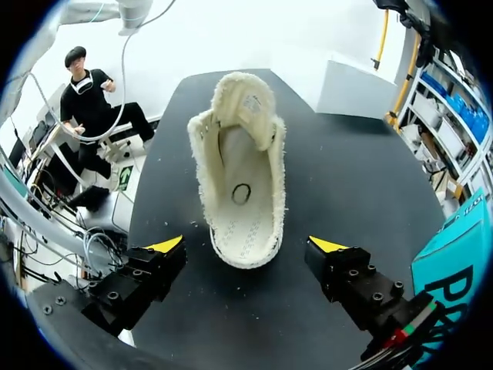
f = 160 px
Prompt: Does the shoe at (236, 138) measure less than 0.1 m from side to side?
Response: Yep

Prompt: Depth to the shoe at (236, 138), please. Use m. A rough figure will do.
Response: 0.27 m

